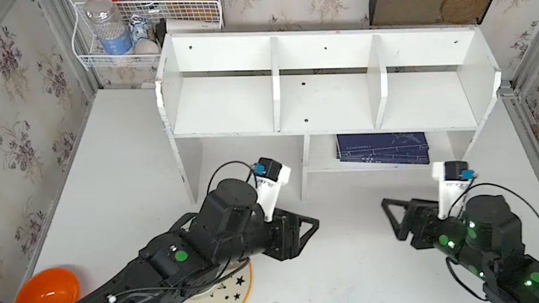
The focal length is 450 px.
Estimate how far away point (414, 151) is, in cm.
91.7
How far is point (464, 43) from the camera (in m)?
0.836
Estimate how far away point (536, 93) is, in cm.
121.7
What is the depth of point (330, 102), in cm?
86.1
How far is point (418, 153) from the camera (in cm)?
91.6
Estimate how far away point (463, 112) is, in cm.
84.5
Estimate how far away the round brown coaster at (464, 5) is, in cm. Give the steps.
True size ≈ 10.3 cm
Edge pixels: (440, 5), (487, 5)
Size in pixels = 487 - 440 = 47 px
Distance from the camera = focal length * true size / size in pixels = 450 * 10.3 / 47 = 98.6 cm
